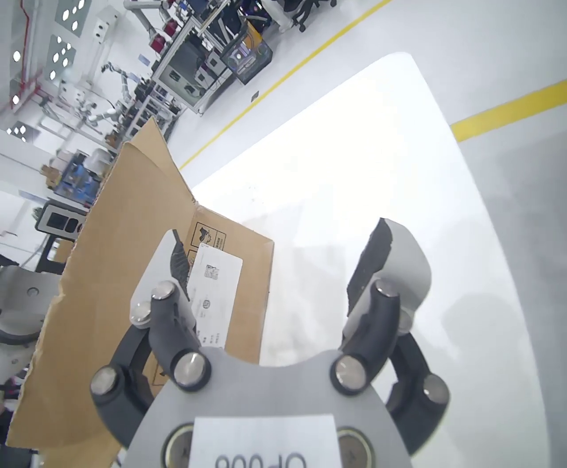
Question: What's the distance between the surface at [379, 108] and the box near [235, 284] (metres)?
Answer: About 0.35 m

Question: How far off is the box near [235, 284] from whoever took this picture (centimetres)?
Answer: About 30 cm

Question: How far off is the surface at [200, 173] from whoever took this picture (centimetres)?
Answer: About 254 cm

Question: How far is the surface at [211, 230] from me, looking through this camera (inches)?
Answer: About 11 in

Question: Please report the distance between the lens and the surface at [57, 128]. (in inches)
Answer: About 185 in

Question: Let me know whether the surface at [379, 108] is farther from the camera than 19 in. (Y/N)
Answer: N

